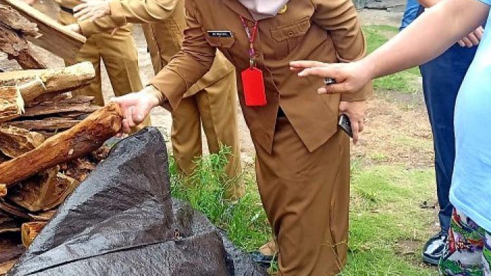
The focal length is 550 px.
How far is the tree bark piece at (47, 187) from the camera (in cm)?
214.3
